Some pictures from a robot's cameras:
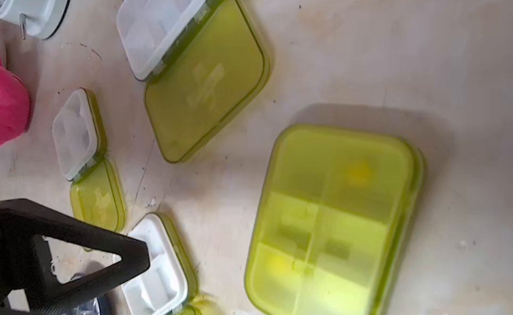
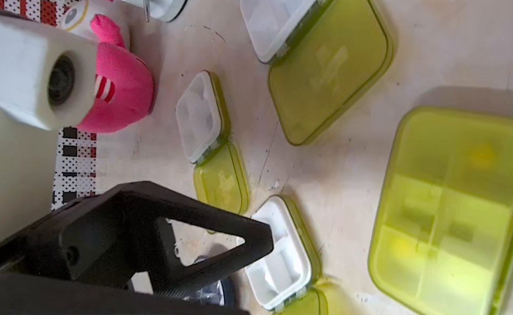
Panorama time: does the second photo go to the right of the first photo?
no
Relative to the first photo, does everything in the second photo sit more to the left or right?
right
